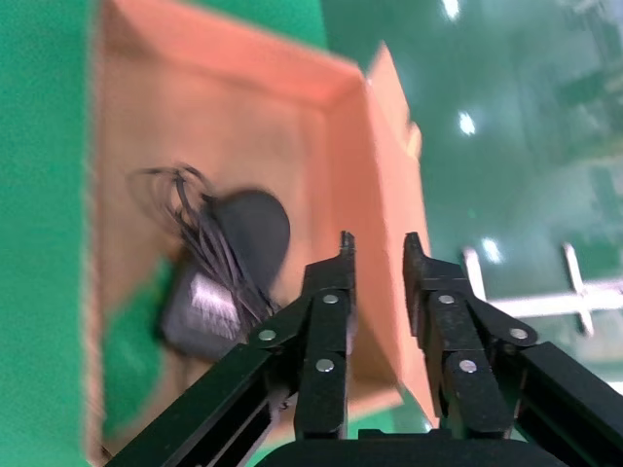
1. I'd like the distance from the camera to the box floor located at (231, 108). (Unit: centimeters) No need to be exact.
Roughly 31 centimeters.
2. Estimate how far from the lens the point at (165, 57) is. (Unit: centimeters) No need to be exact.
Roughly 29 centimeters.
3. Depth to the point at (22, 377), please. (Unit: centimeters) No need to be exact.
Roughly 22 centimeters.
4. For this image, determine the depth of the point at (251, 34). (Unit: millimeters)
Roughly 285 millimeters.
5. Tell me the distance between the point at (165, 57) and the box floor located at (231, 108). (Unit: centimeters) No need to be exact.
Roughly 5 centimeters.
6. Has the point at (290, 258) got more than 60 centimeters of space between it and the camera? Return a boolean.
False
